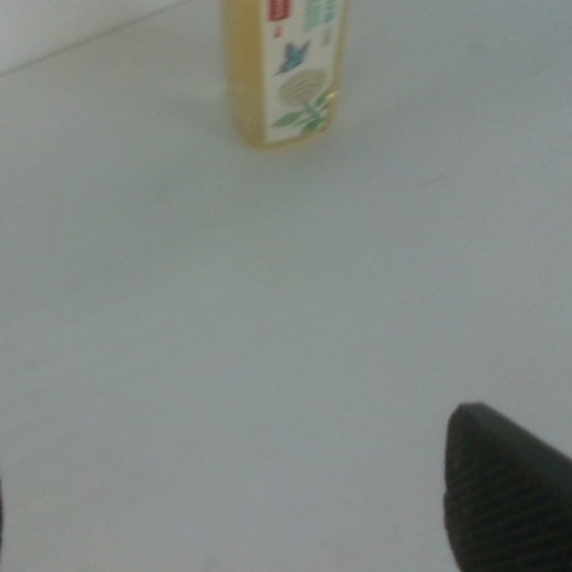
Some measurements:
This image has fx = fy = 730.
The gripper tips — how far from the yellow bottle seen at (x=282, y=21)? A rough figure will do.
29 centimeters

